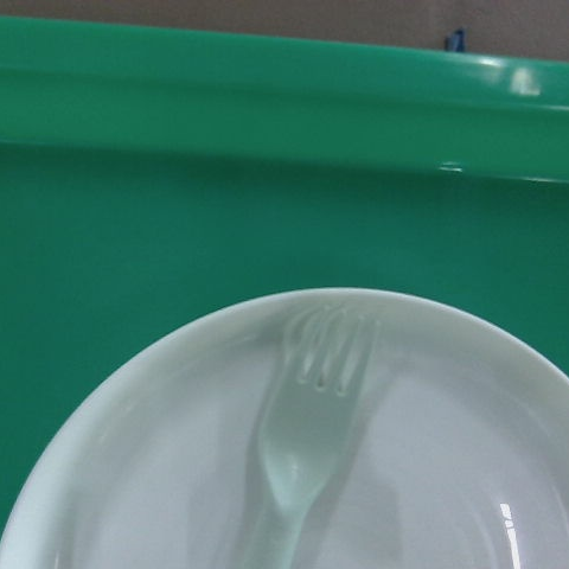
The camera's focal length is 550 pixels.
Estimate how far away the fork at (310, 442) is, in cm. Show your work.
Real size ≈ 2.6 cm
Edges: (257, 429), (344, 451)
Size in the image = sqrt((344 - 257)^2 + (451 - 429)^2) = 90 px
Distance = focal length * real size / size in the image = 550 * 2.6 / 90 = 15.9 cm
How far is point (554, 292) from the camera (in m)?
0.175
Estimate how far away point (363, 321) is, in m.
0.157
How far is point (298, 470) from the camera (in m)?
0.162
